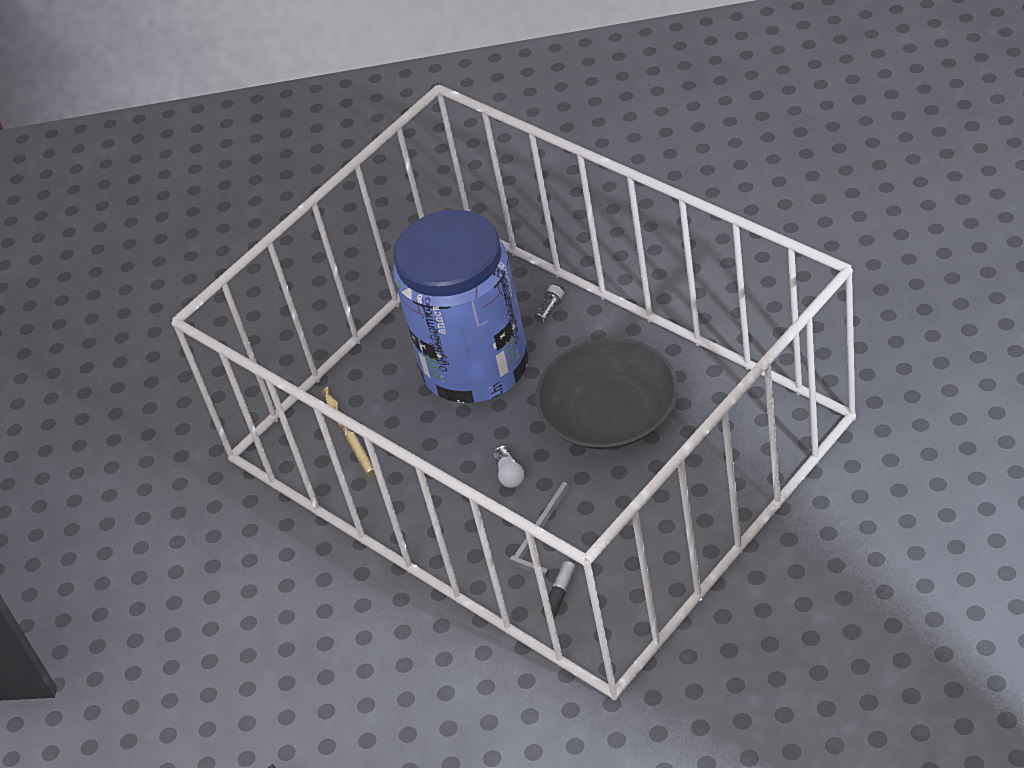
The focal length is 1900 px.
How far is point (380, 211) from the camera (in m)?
1.633
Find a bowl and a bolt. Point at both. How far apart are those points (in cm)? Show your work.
Bowl: pixel (606, 393), depth ≈ 145.5 cm
Bolt: pixel (549, 302), depth ≈ 151.7 cm
Gap in the image plane ≈ 8.4 cm
Depth gap = 151.7 − 145.5 = 6.2 cm
Total distance = √(gap in the image plane² + depth gap²) = √(8.4² + 6.2²) = 10.4 cm
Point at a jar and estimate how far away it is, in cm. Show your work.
Position in the image: (460, 306)
Edge pixels: (438, 212), (479, 401)
Size in the image = √((479 − 438)² + (401 − 212)²) = 193 px
Physical size ≈ 15.0 cm
Distance = focal length × physical size / size in the image = 1900 × 15.0 / 193 = 147.7 cm
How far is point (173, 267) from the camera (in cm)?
162.6
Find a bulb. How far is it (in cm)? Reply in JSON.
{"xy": [508, 468], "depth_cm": 140.1}
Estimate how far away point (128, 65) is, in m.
3.076
